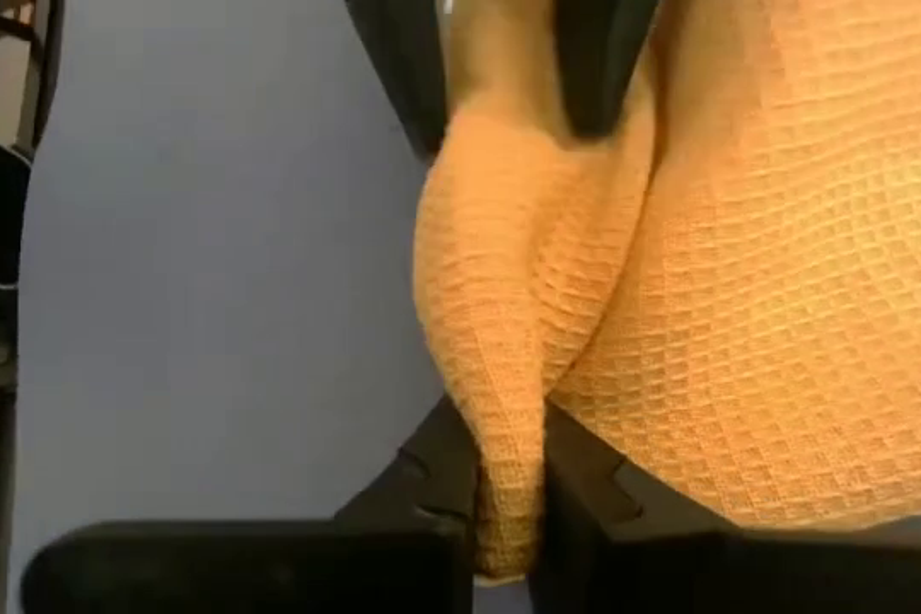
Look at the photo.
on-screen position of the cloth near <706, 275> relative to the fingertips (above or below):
above
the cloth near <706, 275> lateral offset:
right by 4 centimetres
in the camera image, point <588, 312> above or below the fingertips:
above
